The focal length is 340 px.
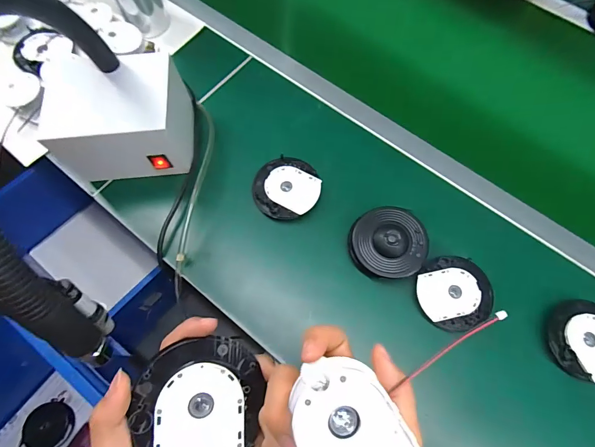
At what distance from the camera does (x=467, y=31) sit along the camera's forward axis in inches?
32.23

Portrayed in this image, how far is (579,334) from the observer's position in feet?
1.271

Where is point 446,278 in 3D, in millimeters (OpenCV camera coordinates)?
(194, 72, 425)

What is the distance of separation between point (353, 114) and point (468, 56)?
1.660ft

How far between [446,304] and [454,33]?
0.733 meters

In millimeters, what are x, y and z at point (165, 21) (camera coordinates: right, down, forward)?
(-235, -359, 636)

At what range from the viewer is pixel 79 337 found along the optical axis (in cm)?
30.0

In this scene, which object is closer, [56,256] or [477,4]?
[477,4]

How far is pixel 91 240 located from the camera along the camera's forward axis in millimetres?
1265

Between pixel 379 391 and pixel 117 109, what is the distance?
442mm

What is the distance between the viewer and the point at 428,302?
41.4 cm

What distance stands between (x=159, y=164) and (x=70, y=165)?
0.115m

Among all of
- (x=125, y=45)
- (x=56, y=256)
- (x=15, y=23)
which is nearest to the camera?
(x=125, y=45)

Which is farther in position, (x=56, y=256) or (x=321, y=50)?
(x=56, y=256)

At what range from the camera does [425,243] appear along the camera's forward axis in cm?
42.5

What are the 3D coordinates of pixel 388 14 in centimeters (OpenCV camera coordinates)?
(23.4, -52.6, 87.4)

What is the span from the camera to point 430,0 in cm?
82.7

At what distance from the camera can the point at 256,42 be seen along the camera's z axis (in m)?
0.624

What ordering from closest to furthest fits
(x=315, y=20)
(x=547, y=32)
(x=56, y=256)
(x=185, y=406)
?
1. (x=185, y=406)
2. (x=547, y=32)
3. (x=315, y=20)
4. (x=56, y=256)

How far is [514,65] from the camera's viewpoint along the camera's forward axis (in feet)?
2.540

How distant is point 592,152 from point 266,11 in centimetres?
86.8

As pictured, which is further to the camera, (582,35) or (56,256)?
(56,256)

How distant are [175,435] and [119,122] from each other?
36.2 centimetres
